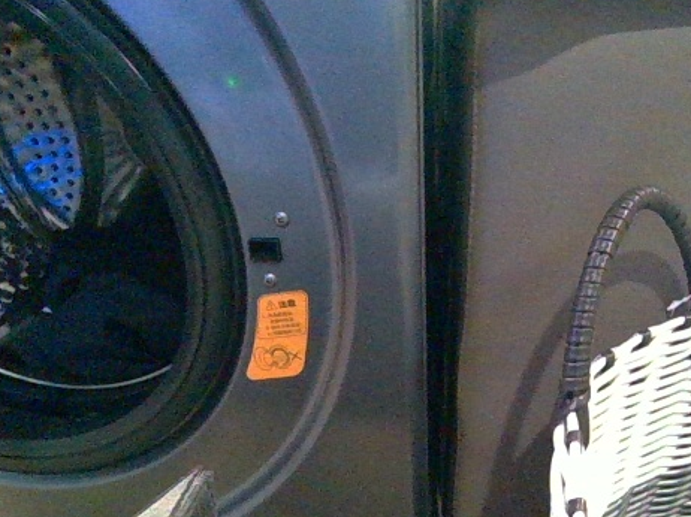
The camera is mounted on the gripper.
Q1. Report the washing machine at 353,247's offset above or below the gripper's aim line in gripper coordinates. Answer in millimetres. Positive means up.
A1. -47

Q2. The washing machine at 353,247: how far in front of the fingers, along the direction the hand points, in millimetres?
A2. 229

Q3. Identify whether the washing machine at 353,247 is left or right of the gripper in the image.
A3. left

